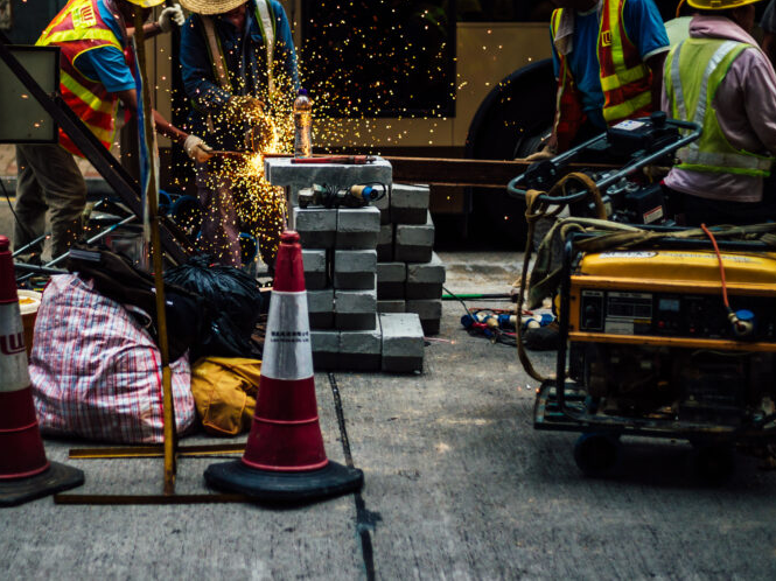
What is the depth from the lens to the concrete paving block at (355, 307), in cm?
601.6
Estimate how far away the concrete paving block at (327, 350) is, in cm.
603.1
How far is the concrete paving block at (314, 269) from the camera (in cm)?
602.7
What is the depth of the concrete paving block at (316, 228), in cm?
606.6
